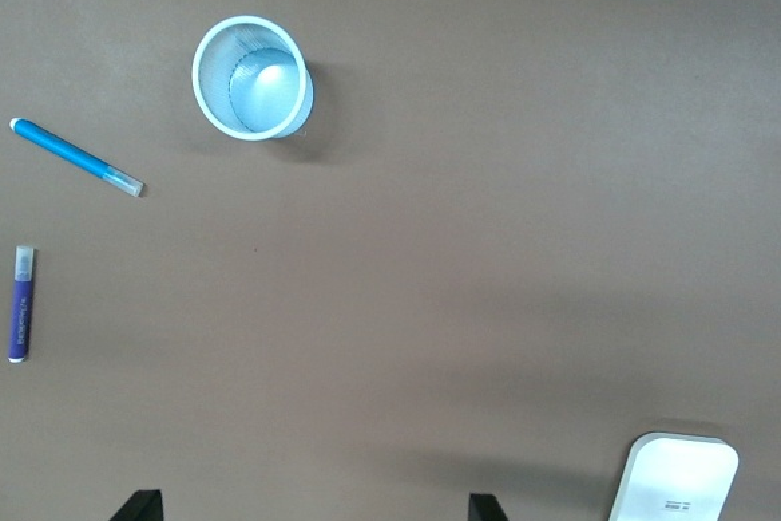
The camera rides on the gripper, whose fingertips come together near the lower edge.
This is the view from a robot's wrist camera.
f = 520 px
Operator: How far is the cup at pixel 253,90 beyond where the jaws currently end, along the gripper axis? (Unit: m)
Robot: 0.345 meters
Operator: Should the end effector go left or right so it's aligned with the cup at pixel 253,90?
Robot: left
